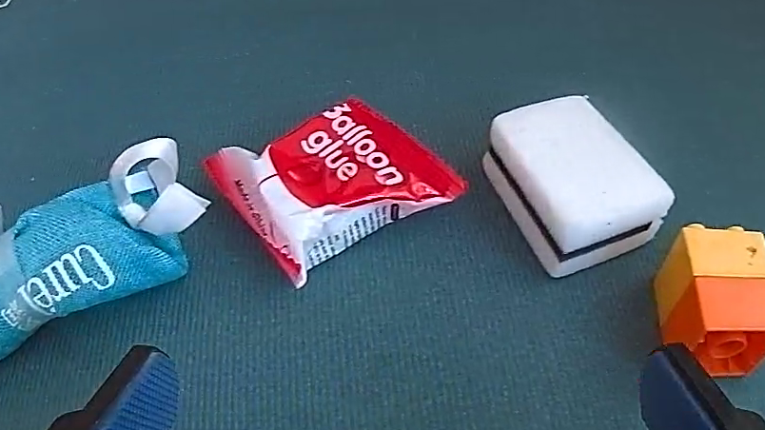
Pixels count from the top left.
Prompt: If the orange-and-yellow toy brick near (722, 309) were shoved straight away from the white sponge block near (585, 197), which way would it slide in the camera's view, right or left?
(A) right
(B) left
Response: (A)

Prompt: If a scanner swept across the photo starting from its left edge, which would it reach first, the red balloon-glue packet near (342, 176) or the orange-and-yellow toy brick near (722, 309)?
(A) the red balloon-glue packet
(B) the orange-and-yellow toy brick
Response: (A)

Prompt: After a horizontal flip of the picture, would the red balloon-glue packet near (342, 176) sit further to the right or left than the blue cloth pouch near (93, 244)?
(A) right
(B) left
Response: (B)

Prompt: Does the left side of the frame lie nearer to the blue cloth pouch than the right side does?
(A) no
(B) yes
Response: (B)

